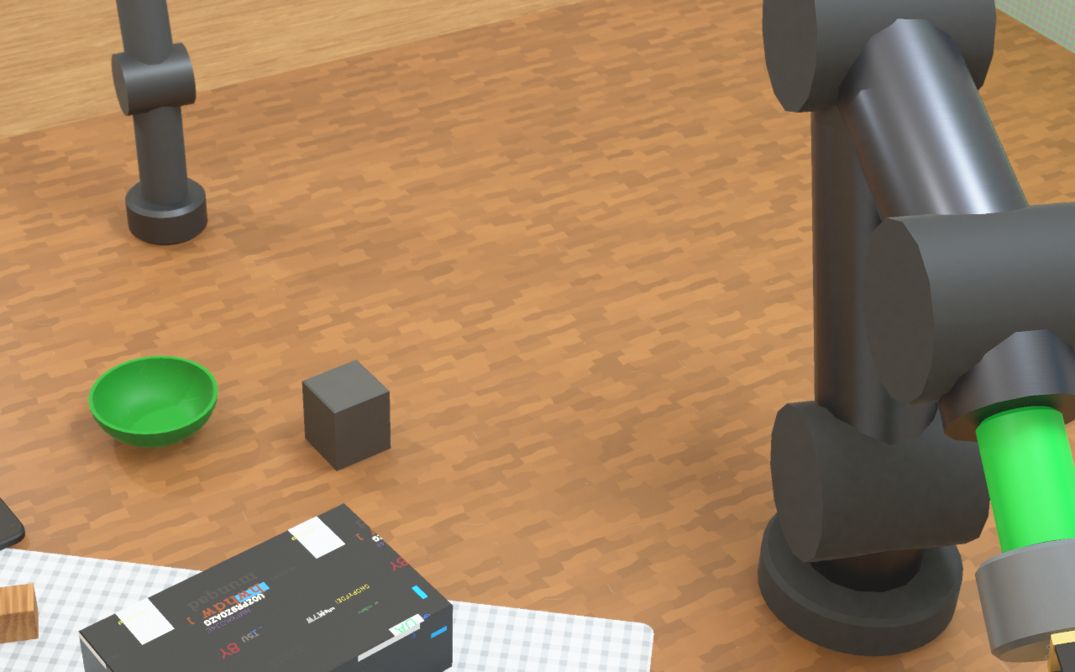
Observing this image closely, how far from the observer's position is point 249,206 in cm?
165.8

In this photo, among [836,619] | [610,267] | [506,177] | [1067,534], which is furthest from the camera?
[506,177]

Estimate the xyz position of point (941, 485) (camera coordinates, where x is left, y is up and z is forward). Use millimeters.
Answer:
(-260, -96, 1174)

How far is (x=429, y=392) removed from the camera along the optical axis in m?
1.446

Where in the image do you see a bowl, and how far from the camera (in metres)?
(154, 401), 1.418 metres

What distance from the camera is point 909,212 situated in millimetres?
1045

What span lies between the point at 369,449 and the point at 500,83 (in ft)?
1.979

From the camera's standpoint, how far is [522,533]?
1317 millimetres

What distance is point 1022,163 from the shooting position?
1.767 meters

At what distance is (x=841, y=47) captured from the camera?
1097 millimetres

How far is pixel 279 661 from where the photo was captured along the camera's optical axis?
1130 millimetres

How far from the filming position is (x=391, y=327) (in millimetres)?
1515

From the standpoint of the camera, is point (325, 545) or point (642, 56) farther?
point (642, 56)

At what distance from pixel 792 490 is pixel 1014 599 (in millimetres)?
281

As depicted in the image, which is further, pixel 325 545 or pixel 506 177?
pixel 506 177

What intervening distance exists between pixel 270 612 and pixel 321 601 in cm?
3.3

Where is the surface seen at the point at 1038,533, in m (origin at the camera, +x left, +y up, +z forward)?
(-0.265, -0.105, 0.968)

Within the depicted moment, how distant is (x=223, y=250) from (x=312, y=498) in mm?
341
